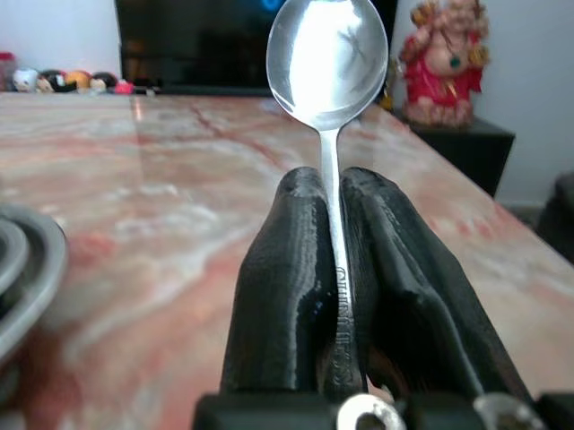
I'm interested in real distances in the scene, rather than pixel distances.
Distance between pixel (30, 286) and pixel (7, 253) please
0.03 meters
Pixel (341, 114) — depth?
0.12 meters
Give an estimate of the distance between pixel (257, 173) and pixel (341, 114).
0.31 meters
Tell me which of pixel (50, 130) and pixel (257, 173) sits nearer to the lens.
pixel (257, 173)
